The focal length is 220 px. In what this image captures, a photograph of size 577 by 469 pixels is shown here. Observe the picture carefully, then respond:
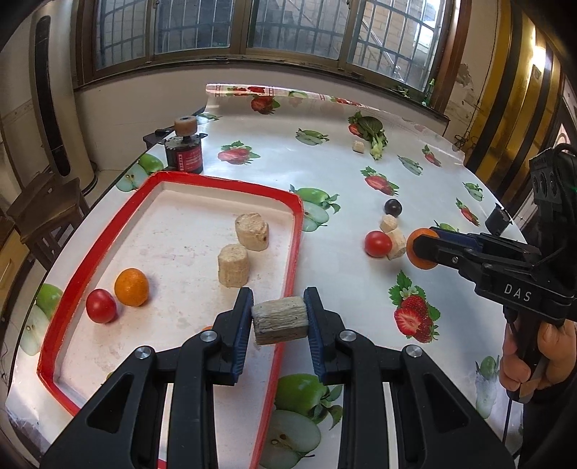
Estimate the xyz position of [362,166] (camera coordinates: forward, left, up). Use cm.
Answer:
(41.2, -17.3, 14.3)

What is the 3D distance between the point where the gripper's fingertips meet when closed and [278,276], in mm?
90

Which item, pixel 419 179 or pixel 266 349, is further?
pixel 419 179

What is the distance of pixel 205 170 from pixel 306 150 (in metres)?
0.206

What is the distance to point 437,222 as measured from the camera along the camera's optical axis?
330 mm

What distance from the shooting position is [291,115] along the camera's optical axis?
0.524 metres

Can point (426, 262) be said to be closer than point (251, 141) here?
Yes

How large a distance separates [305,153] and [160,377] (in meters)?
0.419

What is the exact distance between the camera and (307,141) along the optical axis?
45.4 cm

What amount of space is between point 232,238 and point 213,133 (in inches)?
11.83

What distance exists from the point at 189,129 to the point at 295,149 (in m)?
0.215

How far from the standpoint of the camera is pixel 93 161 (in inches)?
56.95

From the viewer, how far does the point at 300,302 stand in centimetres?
10.8

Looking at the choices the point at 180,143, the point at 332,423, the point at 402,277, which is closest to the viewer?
the point at 332,423

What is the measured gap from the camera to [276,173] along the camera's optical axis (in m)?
0.347

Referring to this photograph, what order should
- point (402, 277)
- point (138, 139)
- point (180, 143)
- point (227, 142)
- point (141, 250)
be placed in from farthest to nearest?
point (138, 139)
point (227, 142)
point (180, 143)
point (402, 277)
point (141, 250)

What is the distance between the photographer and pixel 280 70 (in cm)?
100.0

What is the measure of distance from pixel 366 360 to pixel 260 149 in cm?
40.0

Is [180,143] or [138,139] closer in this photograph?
[180,143]

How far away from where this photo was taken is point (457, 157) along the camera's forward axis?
569 millimetres

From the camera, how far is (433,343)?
182 mm

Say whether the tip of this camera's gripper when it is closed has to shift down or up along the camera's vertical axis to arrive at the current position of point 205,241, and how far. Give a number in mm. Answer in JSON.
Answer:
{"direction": "up", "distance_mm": 29}

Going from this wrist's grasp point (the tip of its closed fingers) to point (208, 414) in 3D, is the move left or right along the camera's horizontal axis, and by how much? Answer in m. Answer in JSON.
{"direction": "left", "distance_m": 0.018}

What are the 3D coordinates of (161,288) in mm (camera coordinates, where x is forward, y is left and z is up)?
(191, 112, -50)

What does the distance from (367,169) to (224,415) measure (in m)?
0.447

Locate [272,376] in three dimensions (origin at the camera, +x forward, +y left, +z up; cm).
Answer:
(14.1, 0.4, -10.3)

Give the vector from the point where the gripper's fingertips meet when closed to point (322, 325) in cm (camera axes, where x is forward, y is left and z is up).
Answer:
(-4.5, -1.9, -0.2)
